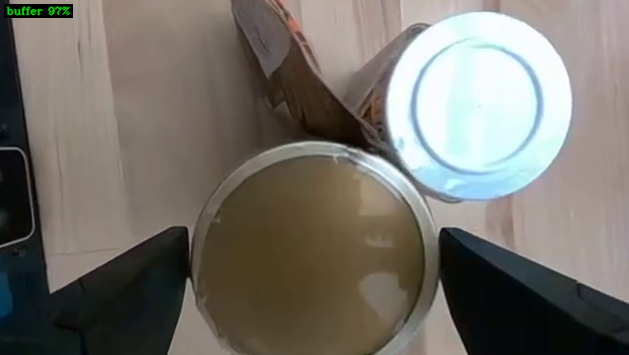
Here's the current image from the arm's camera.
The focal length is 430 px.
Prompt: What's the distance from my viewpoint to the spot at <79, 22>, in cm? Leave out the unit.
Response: 19

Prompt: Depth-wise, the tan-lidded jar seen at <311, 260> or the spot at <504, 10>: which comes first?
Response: tan-lidded jar seen at <311, 260>

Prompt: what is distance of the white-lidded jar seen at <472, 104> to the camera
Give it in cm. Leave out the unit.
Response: 10

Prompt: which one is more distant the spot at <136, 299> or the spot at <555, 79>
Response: spot at <555, 79>

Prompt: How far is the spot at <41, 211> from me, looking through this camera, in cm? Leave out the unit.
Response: 20

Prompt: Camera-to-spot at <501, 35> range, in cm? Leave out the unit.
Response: 10

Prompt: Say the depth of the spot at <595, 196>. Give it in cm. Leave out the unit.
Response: 22

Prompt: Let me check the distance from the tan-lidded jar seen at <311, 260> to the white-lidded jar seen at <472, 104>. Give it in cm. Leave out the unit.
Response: 5

